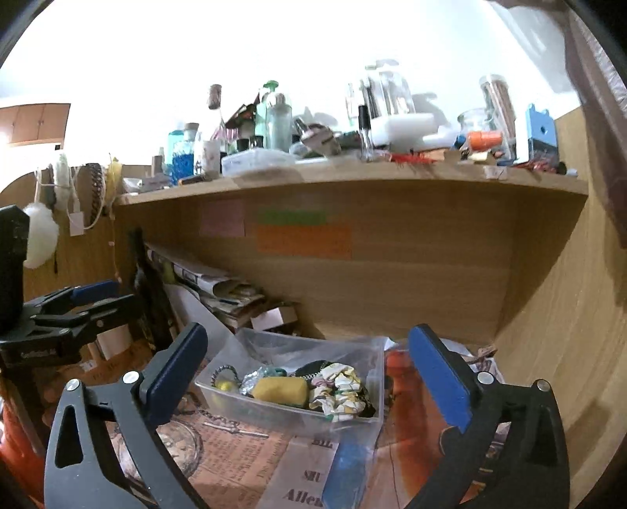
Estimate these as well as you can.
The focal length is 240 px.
Query: Tell me which of the spot at pixel column 308, row 220 and the white patterned scrunchie located at column 341, row 392 sits nearer to the lens.
a: the spot at pixel column 308, row 220
b: the white patterned scrunchie located at column 341, row 392
Result: b
Query: what is distance of the yellow sponge located at column 280, row 390 to the camera
a: 15.3 cm
b: 27.1 cm
c: 47.8 cm
Result: b
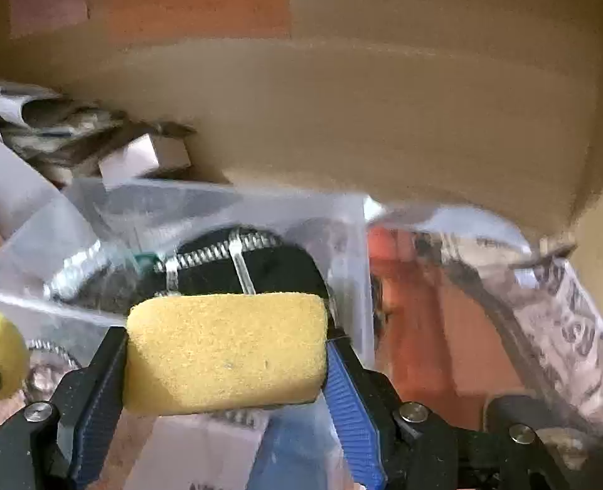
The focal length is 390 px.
Query: Tell me which of the yellow sponge located at column 228, row 351 and the spot at pixel column 137, row 453 sits nearer to the lens.
a: the spot at pixel column 137, row 453
b: the yellow sponge located at column 228, row 351
Result: b
Query: what is distance of the spot at pixel column 133, row 349 to the camera
a: 10.2 cm
b: 2.2 cm
c: 4.7 cm
d: 1.0 cm
Result: a
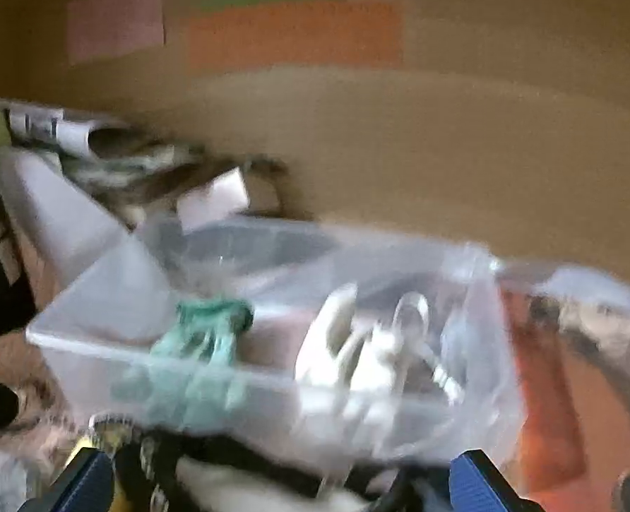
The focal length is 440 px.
Query: Tell me which of the green cloth located at column 207, row 330 and the spot at pixel column 188, row 284 sits nearer to the lens.
a: the green cloth located at column 207, row 330
b: the spot at pixel column 188, row 284
Result: a
Query: what is distance of the spot at pixel column 578, row 57 to the camera
a: 28.7 cm
b: 60.7 cm
Result: a
